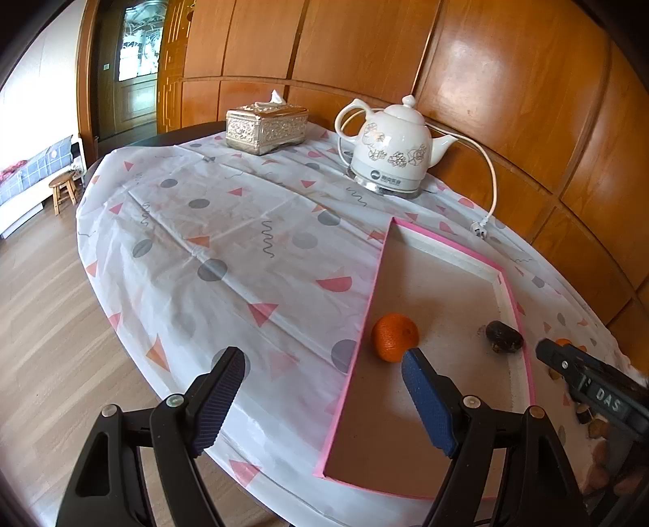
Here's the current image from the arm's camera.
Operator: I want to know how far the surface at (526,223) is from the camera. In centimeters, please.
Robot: Looks like 40.7cm.
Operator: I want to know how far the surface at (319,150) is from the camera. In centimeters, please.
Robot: Looks like 52.4cm.
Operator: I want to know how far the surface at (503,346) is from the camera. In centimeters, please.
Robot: Looks like 20.1cm.
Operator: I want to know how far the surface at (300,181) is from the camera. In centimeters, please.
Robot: Looks like 39.7cm.
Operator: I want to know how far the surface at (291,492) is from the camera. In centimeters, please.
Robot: Looks like 12.7cm.
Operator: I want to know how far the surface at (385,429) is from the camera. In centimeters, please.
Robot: Looks like 15.3cm.
